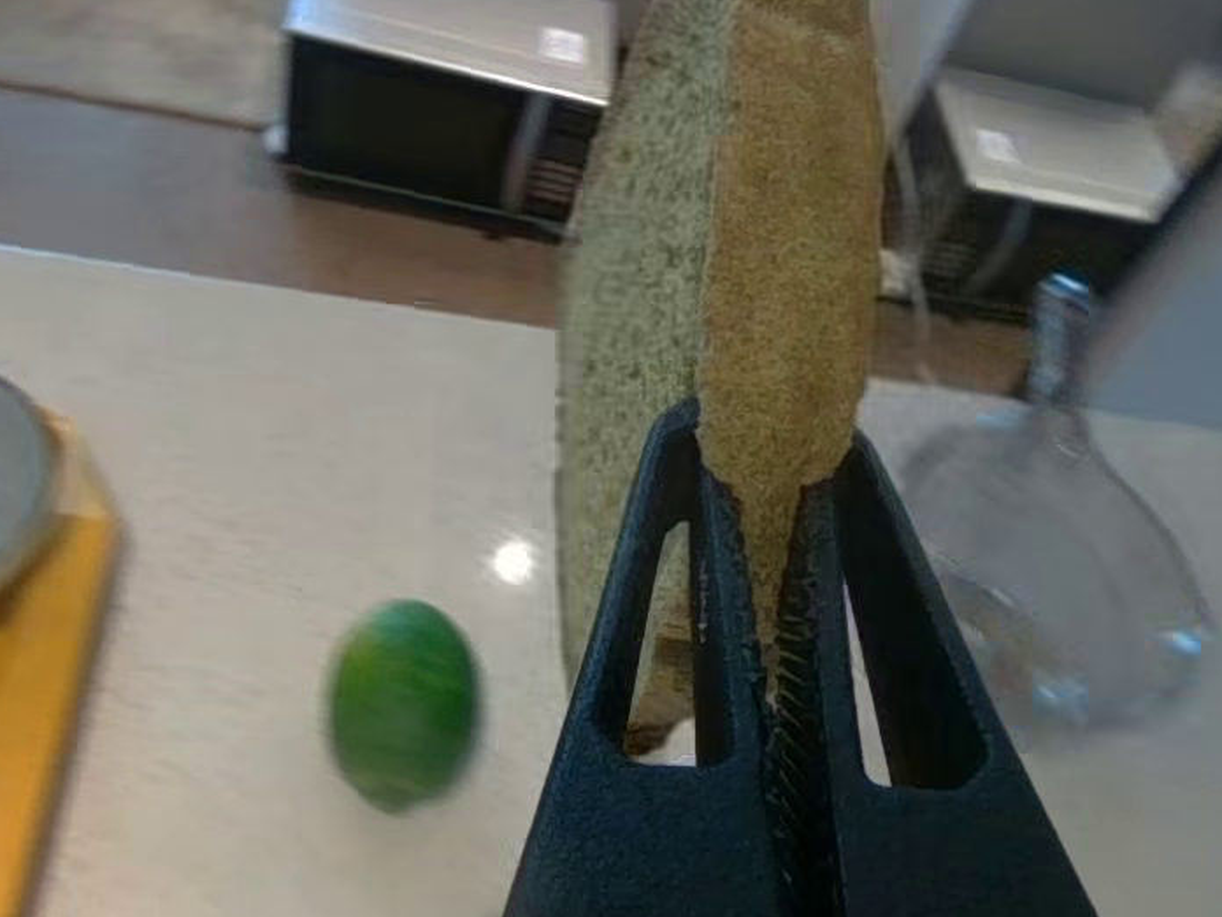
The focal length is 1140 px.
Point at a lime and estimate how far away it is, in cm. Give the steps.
Location: (401, 685)
Edges: (402, 601), (402, 810)
Size in pixels = 810 − 601 = 209 px
Actual size ≈ 8.4 cm
Distance = focal length × actual size ÷ size in pixels = 1140 × 8.4 ÷ 209 = 45.8 cm
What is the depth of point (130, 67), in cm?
175.5
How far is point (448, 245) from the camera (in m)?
1.754
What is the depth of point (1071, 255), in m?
2.021
